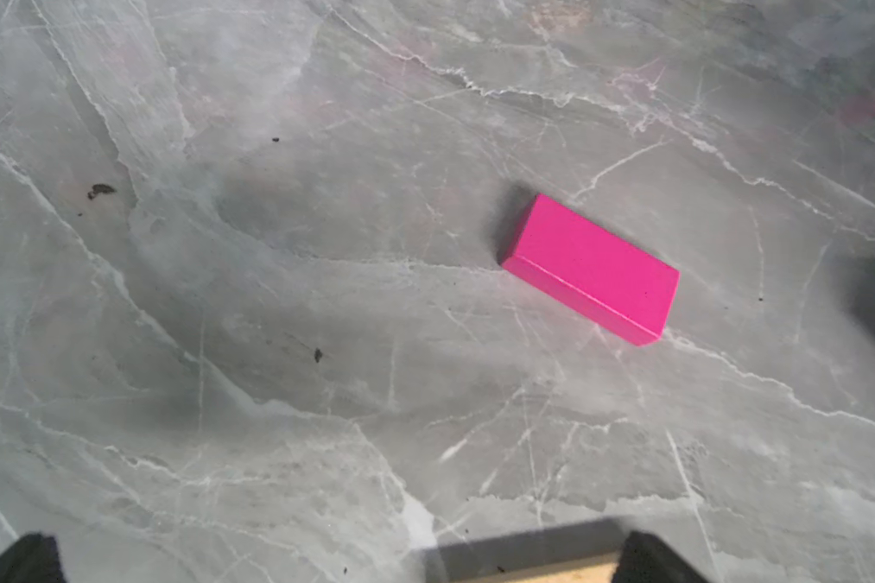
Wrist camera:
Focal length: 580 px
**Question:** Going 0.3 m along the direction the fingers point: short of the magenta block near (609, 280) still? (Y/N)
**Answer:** N

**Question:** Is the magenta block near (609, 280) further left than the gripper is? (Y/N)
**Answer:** N

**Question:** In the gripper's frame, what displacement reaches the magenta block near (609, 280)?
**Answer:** right by 0.097 m, down by 0.026 m, forward by 0.126 m

